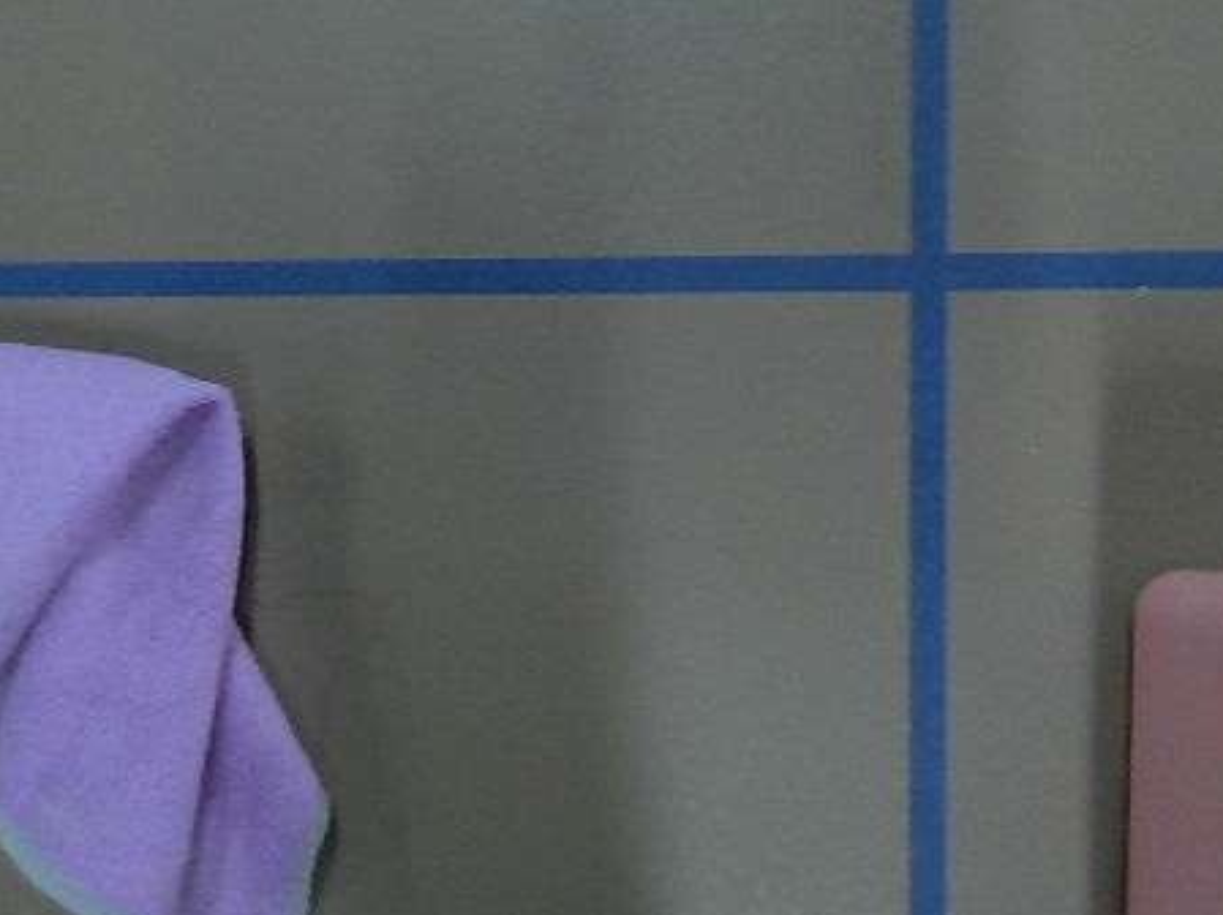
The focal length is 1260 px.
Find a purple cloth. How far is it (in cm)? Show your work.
Location: (17, 516)
Edge pixels: (32, 877), (90, 355)
Size in pixels = sqrt((90 - 32)^2 + (877 - 355)^2) = 525 px
Real size ≈ 13.8 cm
Distance = focal length * real size / size in pixels = 1260 * 13.8 / 525 = 33.1 cm
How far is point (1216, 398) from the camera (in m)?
0.340
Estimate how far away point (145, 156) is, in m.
0.365
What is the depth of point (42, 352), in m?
0.350
